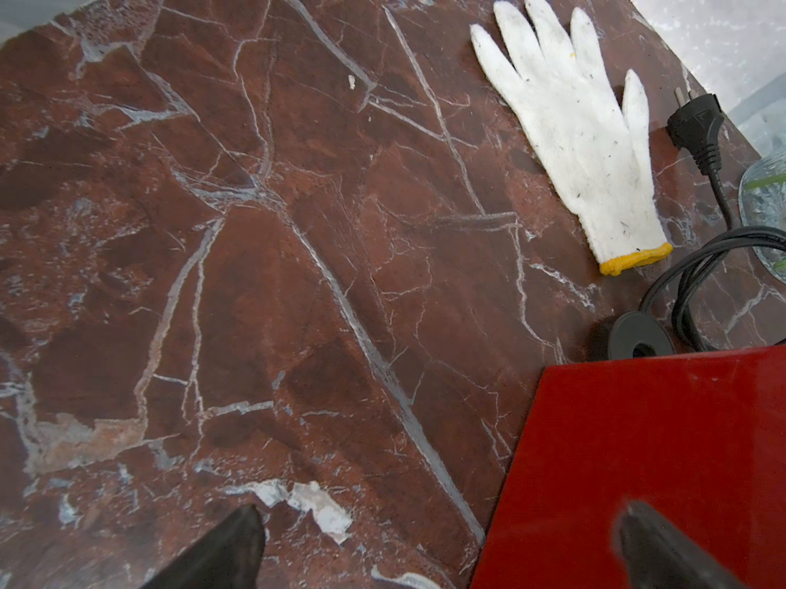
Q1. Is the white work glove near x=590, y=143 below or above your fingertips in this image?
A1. Above

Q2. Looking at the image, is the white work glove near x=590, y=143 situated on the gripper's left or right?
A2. Right

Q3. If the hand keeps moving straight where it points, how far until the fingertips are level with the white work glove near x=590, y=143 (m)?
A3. 0.226 m

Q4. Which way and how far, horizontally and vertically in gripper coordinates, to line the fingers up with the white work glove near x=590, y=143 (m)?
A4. 0.110 m right, then 0.076 m up

